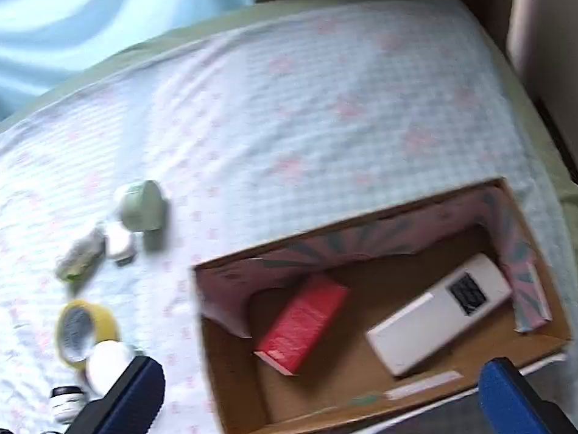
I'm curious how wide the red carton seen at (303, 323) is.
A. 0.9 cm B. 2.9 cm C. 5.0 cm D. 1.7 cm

C. 5.0 cm

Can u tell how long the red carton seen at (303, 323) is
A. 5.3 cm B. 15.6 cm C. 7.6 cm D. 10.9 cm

D. 10.9 cm

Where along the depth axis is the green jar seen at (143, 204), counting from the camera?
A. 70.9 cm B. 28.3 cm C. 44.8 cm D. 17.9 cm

C. 44.8 cm

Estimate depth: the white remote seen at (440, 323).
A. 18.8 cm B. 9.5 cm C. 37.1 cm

C. 37.1 cm

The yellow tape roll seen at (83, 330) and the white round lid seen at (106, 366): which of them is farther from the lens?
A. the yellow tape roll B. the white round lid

A. the yellow tape roll

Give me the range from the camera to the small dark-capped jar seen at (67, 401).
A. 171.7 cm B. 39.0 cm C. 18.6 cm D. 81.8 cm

B. 39.0 cm

